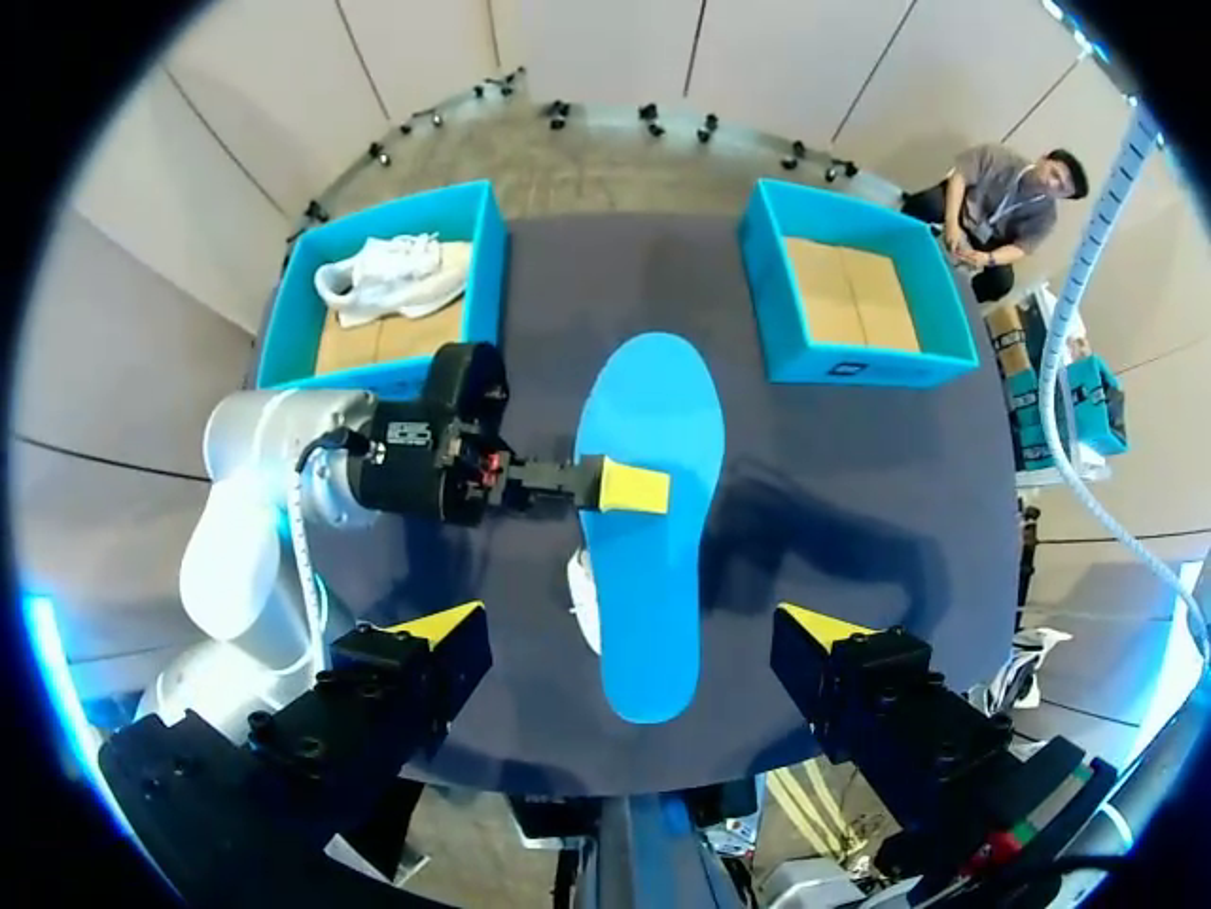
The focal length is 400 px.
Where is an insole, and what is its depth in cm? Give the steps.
Pixel: (653, 514)
Edge pixels: (581, 528), (702, 528)
Span in the image = 702 − 581 = 121 px
Real span ≈ 6.8 cm
Depth = focal length × real span / span in the image = 400 × 6.8 / 121 = 22.5 cm
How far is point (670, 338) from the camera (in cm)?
26.8
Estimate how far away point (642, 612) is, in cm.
21.5
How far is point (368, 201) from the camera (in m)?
1.43
